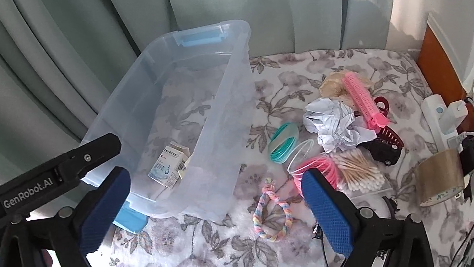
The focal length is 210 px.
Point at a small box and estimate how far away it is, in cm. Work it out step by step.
Position in the image: (166, 167)
Edges: (159, 183), (182, 145)
Apparent size = sqrt((182 - 159)^2 + (183 - 145)^2) = 44 px
Physical size: about 8.0 cm
Depth = focal length * physical size / apparent size = 210 * 8.0 / 44 = 38.2 cm
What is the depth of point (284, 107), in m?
0.371
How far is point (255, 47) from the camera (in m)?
0.455
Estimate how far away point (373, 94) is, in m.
0.307
